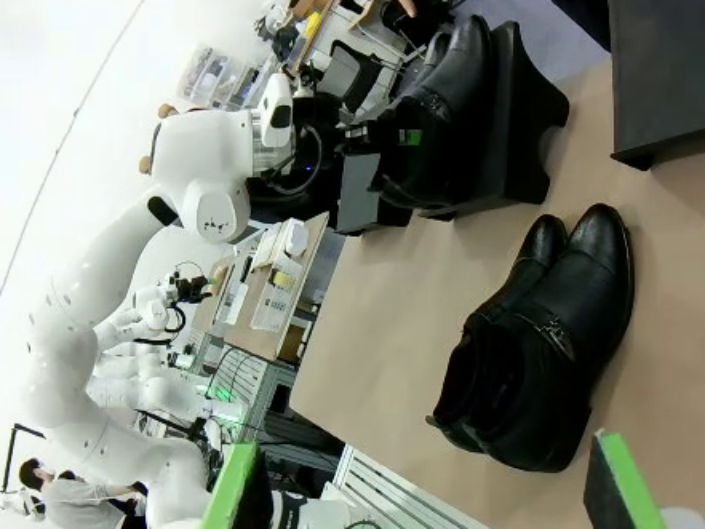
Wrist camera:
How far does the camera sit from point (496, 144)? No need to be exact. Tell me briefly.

Roughly 72 cm.

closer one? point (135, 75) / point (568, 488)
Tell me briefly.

Point (568, 488) is closest.

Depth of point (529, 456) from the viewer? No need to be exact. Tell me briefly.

That's 48 cm.

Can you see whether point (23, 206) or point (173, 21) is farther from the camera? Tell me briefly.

Point (173, 21) is further.

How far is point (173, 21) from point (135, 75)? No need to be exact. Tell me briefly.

Straight line: 74 cm.

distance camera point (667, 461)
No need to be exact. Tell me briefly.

It's about 40 cm away.

